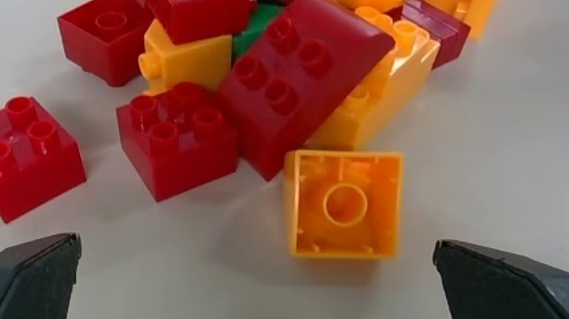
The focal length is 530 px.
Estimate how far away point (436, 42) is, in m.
0.187
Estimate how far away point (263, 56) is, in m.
0.166
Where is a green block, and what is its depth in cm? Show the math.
Location: (254, 26)
Edges: (232, 51), (271, 5)
Apparent size = √((271 - 232)² + (51 - 5)²) = 60 px
Actual size ≈ 2.2 cm
Depth = focal length × actual size / apparent size = 530 × 2.2 / 60 = 19.4 cm
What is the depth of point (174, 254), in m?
0.163
